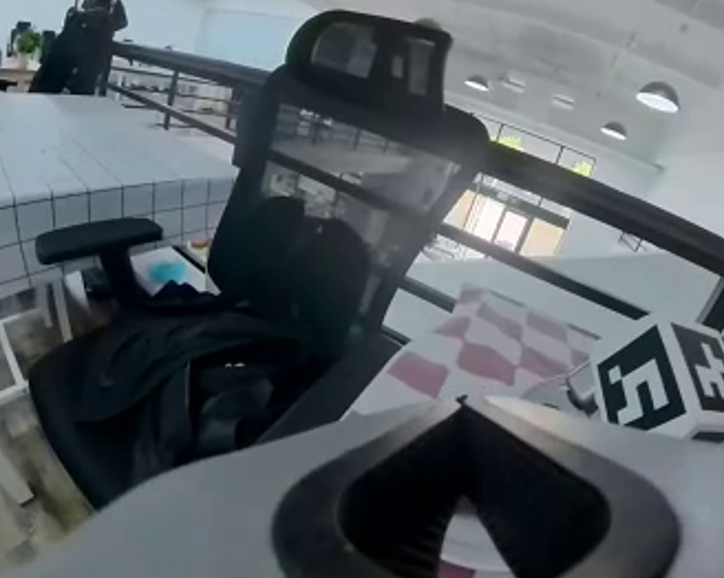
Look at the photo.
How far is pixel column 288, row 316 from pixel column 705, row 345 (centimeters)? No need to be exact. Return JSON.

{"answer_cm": 65}

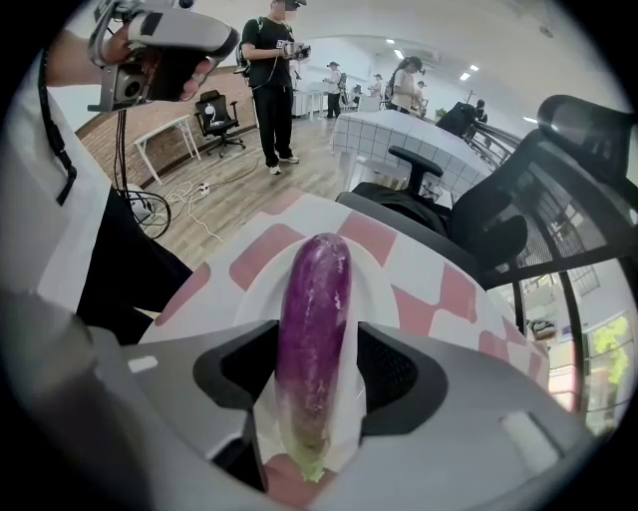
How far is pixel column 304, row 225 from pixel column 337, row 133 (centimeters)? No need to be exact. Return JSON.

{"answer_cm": 73}

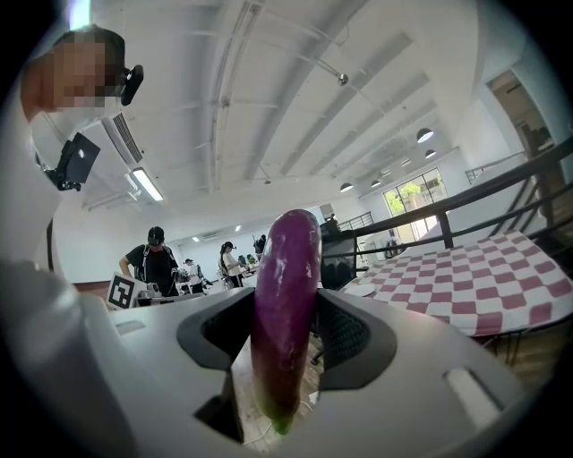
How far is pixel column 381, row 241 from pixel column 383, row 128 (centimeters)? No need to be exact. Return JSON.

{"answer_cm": 517}

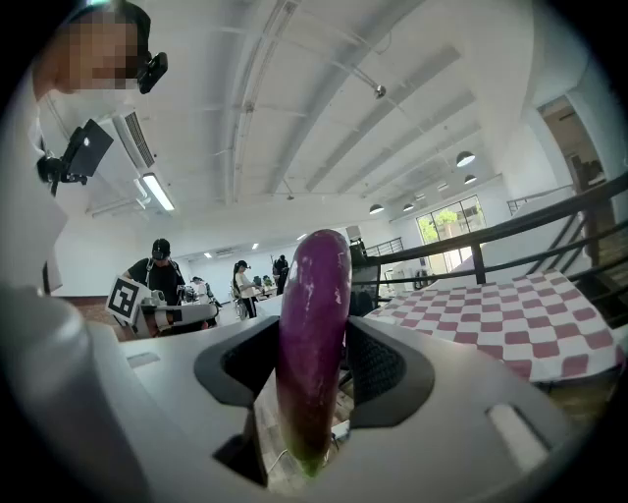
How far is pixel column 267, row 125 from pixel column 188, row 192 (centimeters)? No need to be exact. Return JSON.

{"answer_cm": 250}

